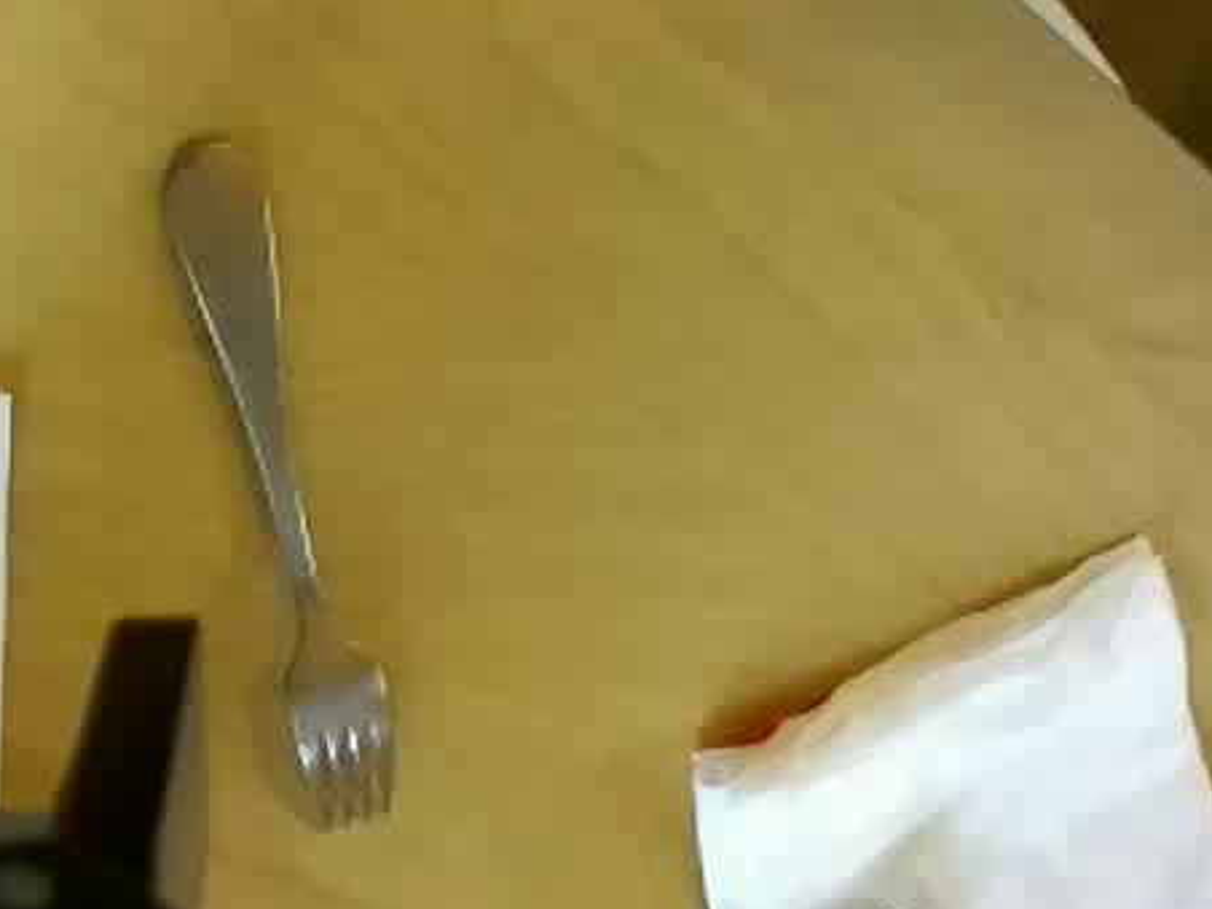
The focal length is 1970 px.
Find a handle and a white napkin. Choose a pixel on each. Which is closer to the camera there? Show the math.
Handle: at (210, 194), depth ≈ 47.3 cm
White napkin: at (985, 797), depth ≈ 62.1 cm
Depths: 47.3 < 62.1
Closer: handle
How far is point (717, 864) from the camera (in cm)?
60.6
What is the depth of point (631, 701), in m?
0.581
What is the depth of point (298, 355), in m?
0.506
